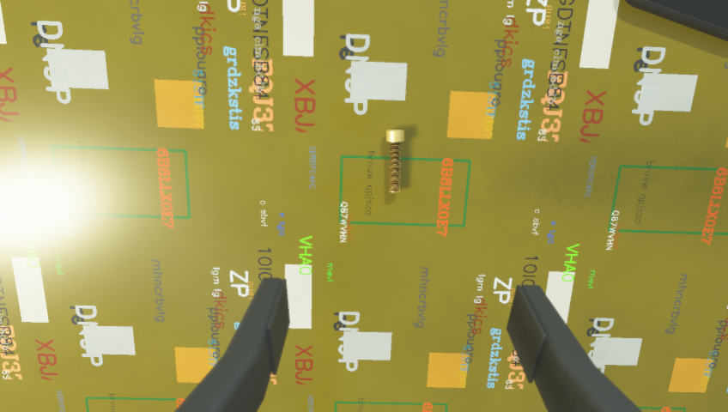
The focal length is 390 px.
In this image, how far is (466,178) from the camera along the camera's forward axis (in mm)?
213

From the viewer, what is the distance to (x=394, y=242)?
220mm

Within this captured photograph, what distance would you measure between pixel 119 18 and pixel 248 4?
0.208ft

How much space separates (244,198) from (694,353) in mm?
283

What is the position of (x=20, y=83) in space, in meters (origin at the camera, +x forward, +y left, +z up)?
(0.198, 0.173, 0.062)

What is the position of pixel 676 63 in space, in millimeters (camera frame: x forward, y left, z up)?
(202, -160, 73)

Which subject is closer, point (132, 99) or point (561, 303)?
point (132, 99)

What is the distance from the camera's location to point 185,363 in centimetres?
23.4

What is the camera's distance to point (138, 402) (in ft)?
0.79

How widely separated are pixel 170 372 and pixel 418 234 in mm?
169

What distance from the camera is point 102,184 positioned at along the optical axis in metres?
0.21

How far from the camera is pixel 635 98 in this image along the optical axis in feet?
0.67

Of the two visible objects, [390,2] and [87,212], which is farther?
[87,212]

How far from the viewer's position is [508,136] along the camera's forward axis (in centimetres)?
20.8

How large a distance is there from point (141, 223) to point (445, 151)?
170mm

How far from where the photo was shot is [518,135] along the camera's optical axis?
8.21 inches
